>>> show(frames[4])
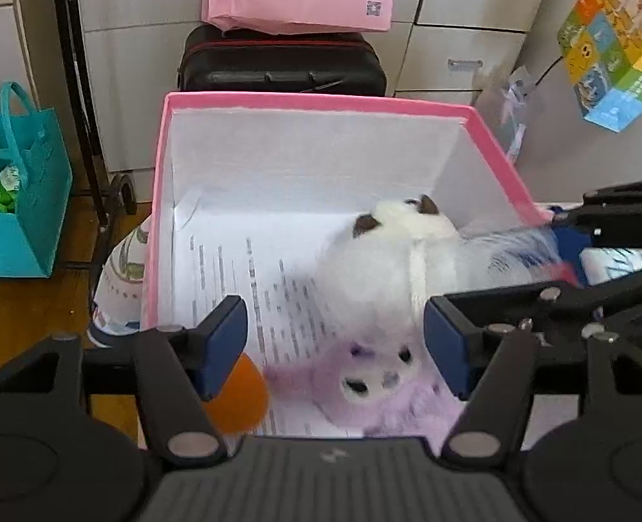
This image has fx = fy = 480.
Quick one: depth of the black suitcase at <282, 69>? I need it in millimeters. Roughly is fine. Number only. 734
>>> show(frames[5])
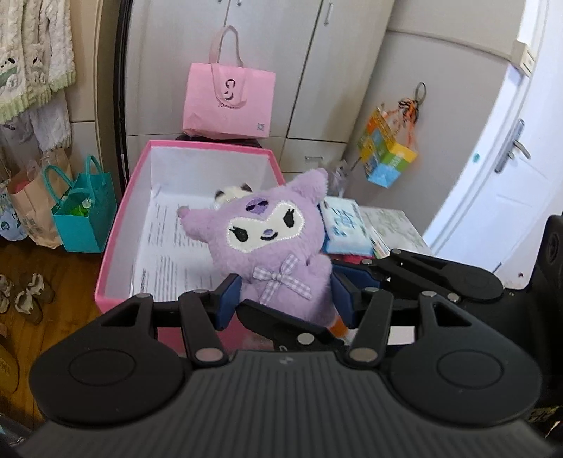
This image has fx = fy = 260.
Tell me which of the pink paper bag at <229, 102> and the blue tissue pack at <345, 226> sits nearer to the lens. blue tissue pack
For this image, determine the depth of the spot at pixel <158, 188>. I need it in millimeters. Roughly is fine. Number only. 414
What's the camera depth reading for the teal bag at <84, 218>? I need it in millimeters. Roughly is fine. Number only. 696
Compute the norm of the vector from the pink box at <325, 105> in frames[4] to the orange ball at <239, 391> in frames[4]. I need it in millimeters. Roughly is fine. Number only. 174
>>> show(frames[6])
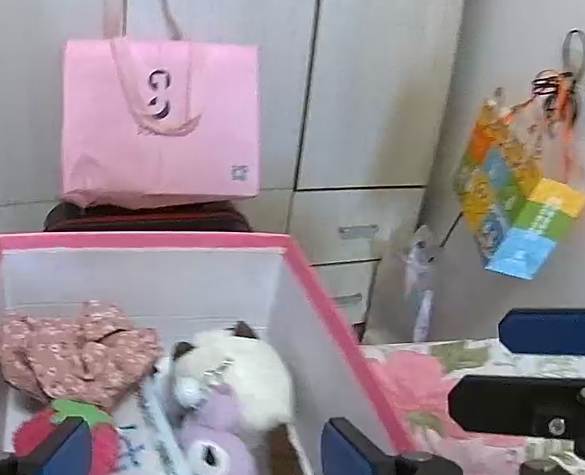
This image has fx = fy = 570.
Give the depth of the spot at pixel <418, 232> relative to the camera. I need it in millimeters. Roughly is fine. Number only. 1339
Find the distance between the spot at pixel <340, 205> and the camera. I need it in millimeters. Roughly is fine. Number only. 1245
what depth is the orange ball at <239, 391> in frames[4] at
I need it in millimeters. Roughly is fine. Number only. 241
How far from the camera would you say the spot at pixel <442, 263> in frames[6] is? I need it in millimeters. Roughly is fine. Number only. 1292
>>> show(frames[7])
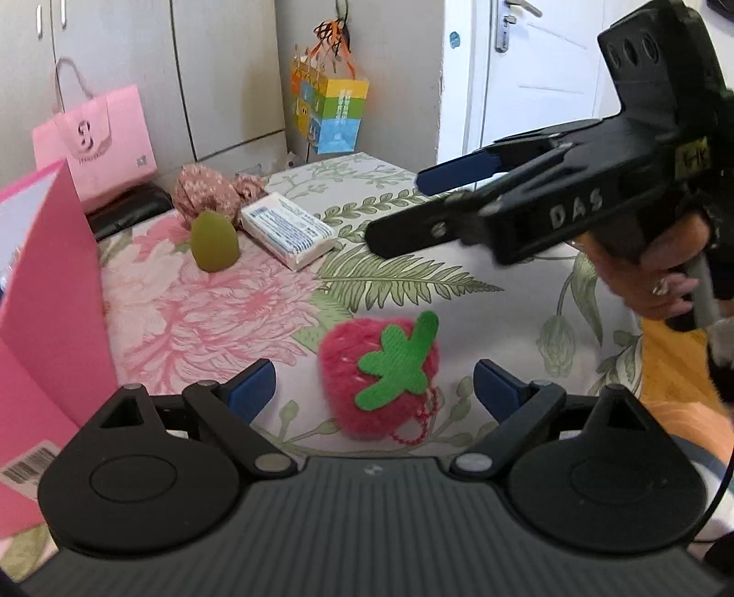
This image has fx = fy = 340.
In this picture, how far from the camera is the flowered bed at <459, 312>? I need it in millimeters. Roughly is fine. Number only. 219
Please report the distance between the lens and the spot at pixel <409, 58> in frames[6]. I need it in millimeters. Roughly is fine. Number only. 1137
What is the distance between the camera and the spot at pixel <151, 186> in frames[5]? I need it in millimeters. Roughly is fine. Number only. 412
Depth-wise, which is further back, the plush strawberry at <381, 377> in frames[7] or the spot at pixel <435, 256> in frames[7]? spot at pixel <435, 256> in frames[7]
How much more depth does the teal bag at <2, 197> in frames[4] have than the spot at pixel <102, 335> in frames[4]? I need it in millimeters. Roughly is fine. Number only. 286
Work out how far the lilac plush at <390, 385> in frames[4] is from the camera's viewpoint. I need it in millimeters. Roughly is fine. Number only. 251
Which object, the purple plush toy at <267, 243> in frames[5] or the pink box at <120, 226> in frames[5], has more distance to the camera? pink box
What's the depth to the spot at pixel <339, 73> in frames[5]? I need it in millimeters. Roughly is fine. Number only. 1017
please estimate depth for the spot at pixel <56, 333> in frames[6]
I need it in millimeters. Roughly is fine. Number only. 298
